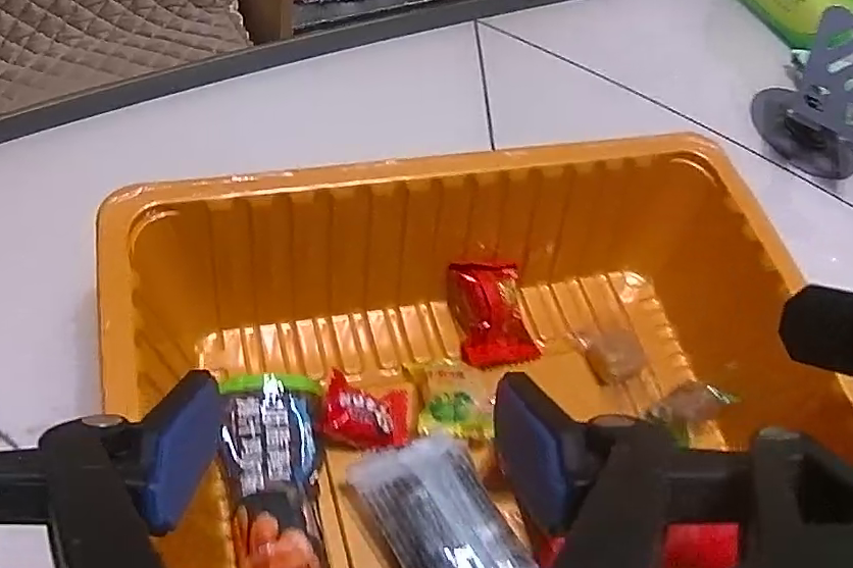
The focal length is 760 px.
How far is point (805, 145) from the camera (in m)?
0.45
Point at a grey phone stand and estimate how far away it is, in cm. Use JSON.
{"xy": [833, 93], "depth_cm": 40.4}
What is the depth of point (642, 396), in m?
0.31
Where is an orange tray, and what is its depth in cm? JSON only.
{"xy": [277, 209], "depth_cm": 29.0}
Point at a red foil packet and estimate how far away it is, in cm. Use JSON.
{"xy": [488, 313], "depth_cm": 31.6}
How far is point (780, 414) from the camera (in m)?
0.28
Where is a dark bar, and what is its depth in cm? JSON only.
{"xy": [443, 521], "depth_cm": 24.6}
